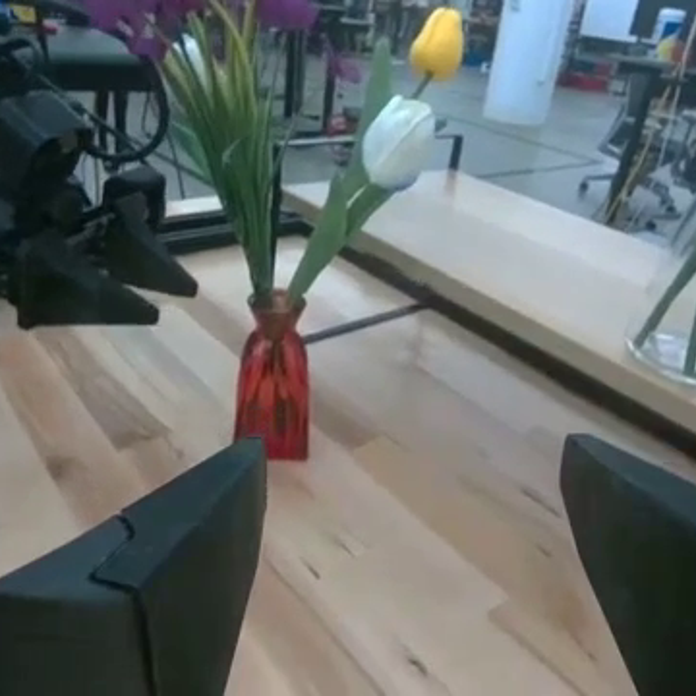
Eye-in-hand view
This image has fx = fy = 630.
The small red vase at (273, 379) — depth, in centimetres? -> Looking through the camera, the small red vase at (273, 379) is about 40.4 centimetres away.
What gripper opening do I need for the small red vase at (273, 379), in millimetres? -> The width of the small red vase at (273, 379) is 44 millimetres.
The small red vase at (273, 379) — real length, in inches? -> In real life, the small red vase at (273, 379) is about 4.5 inches long.
